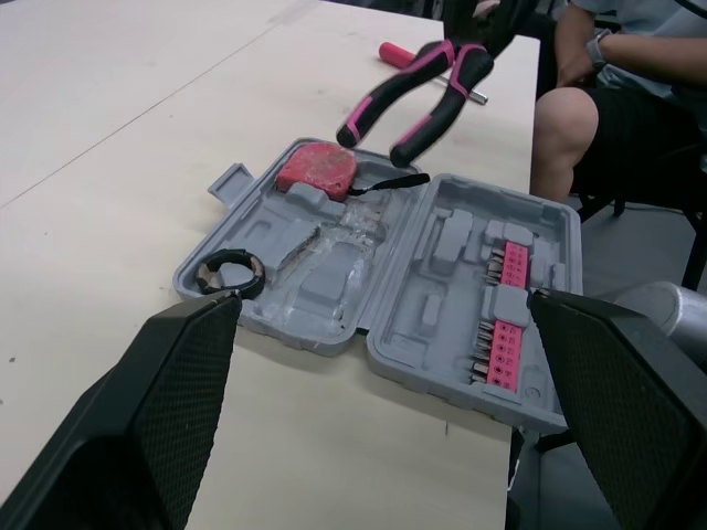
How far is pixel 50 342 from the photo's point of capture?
0.253 metres

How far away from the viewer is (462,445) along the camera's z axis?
0.735ft

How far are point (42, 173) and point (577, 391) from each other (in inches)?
16.93

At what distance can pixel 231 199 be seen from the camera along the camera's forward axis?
12.64 inches

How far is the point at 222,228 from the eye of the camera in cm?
30.5

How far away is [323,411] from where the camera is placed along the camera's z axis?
232mm

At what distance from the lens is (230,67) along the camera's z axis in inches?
21.39

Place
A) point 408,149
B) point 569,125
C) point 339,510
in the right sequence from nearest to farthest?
point 339,510 → point 408,149 → point 569,125

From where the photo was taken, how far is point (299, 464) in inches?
8.36

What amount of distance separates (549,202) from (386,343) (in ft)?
0.638

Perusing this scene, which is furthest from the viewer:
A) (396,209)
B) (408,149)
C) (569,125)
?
(569,125)

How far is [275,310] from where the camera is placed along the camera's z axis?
0.269 metres

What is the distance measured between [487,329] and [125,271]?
24.0 centimetres

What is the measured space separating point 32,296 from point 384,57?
1.664 feet

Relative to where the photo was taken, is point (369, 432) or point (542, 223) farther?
point (542, 223)

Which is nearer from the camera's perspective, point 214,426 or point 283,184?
point 214,426

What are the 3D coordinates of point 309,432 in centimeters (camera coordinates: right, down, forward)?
(-2.1, 8.5, 22.4)

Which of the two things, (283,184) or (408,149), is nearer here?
(408,149)

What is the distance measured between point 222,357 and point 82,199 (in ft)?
1.069

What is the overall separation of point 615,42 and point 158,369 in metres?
1.110

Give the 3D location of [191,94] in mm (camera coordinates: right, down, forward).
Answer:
(-180, -196, 485)

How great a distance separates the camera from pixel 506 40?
30.8 cm

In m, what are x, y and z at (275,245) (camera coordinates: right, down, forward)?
(-0.053, -0.016, 0.305)
